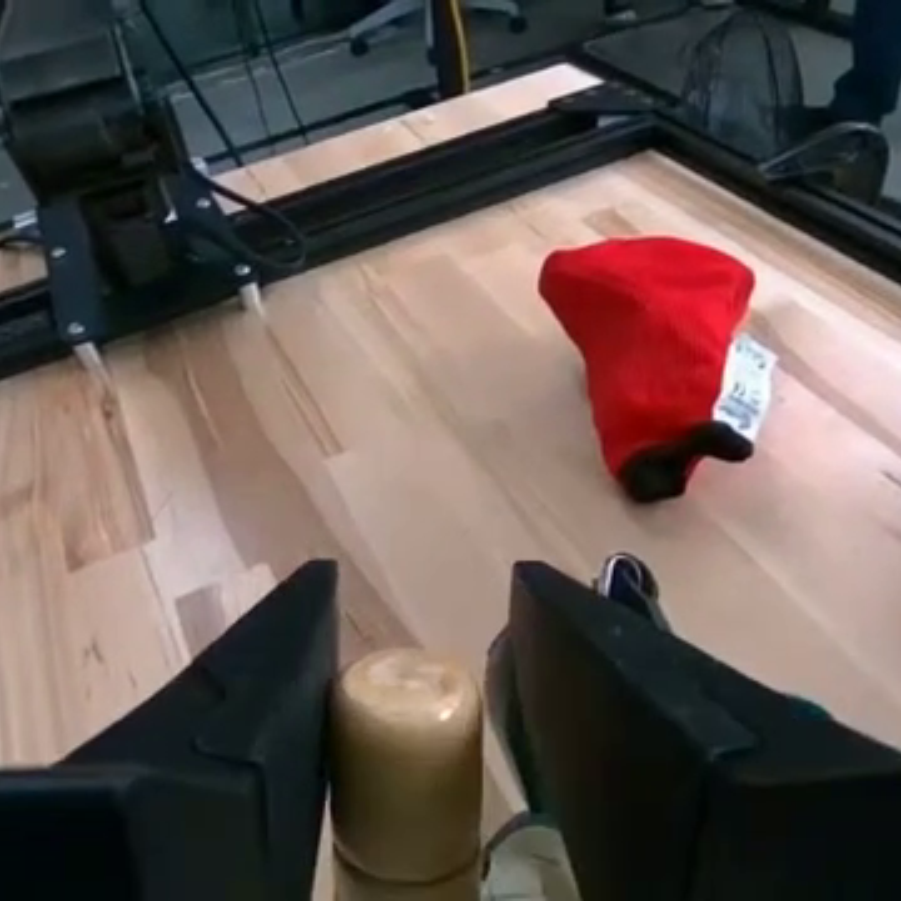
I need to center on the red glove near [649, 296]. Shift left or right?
right
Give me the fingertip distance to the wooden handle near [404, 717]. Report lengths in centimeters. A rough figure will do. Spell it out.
three centimetres
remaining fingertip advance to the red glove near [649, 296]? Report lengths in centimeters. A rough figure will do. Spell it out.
twenty-six centimetres
